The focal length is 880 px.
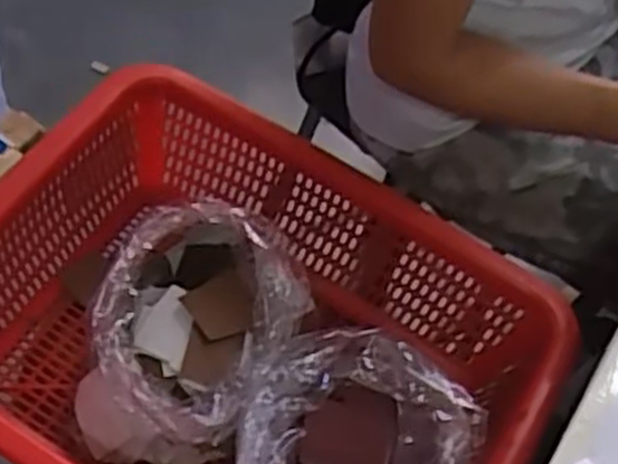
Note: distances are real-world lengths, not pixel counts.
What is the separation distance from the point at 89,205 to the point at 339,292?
0.251 metres

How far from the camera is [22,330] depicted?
2.543 feet

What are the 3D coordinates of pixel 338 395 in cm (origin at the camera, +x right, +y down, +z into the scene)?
(2.3, 13.3, 71.2)

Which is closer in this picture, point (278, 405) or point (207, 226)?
point (278, 405)

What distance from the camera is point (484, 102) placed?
28.58 inches

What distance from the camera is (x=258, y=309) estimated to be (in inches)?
28.81

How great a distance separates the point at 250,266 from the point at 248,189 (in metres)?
0.107

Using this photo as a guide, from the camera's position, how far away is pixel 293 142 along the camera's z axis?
77.6 centimetres

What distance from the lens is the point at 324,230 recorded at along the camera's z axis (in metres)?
0.809

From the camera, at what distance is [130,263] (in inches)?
28.42

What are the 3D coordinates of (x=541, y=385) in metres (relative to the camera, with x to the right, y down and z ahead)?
(0.175, 0.116, 0.670)

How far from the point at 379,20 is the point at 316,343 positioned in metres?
0.255

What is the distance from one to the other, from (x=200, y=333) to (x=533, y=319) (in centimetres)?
27.9

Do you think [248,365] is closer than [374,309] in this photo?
Yes

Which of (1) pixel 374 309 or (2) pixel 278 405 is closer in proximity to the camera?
(2) pixel 278 405

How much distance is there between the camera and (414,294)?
2.635ft

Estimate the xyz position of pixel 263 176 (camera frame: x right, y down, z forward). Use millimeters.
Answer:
(-43, -51, 814)

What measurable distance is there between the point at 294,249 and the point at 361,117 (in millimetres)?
137

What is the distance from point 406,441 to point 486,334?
0.130 meters

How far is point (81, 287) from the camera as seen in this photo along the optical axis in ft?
2.693

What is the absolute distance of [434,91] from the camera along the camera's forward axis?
735 millimetres
